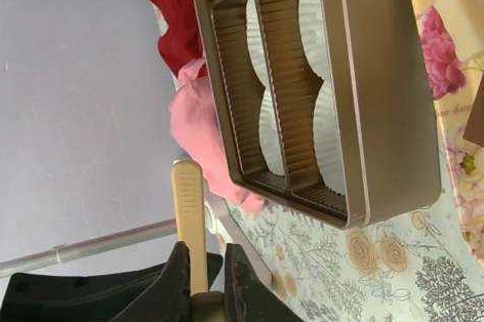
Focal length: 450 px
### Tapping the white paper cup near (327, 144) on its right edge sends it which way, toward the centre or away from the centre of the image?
toward the centre

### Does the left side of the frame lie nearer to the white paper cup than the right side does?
no

